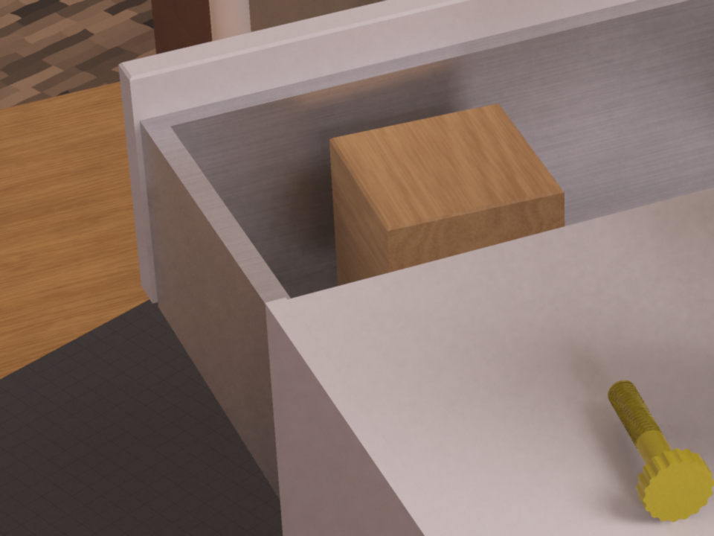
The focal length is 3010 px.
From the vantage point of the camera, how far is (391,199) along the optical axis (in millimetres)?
974

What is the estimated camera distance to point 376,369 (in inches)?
32.80

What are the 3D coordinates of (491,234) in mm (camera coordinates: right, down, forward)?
(43, -11, 974)

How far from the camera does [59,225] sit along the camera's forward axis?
6.545 ft

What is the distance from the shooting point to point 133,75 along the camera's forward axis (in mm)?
992

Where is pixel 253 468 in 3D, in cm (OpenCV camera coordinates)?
(-4.5, 8.7, 130.3)

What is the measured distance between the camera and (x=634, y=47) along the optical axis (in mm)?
1053

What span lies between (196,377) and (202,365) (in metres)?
0.36

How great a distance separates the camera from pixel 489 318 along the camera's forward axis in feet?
2.79

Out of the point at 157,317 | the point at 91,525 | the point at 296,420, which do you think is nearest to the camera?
the point at 296,420

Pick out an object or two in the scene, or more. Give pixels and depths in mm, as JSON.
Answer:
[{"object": "bolt", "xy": [665, 468], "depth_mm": 761}]

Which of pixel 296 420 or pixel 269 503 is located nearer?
pixel 296 420

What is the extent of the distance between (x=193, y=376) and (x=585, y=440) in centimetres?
57.6

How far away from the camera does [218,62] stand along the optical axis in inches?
39.40

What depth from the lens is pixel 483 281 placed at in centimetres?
86.7

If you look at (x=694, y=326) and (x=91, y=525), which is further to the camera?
(x=91, y=525)

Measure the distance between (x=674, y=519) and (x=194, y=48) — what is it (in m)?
0.30

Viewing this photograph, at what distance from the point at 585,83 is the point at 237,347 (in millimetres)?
179
